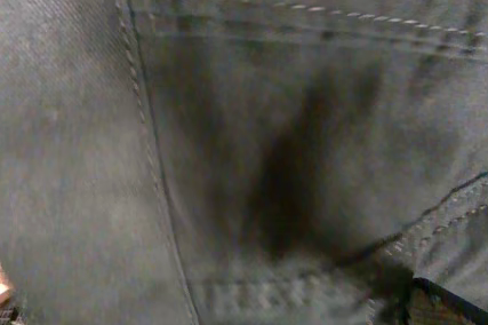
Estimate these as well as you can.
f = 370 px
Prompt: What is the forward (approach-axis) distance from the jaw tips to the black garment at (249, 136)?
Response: 0.8 cm

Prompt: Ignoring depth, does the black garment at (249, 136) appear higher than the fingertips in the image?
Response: yes

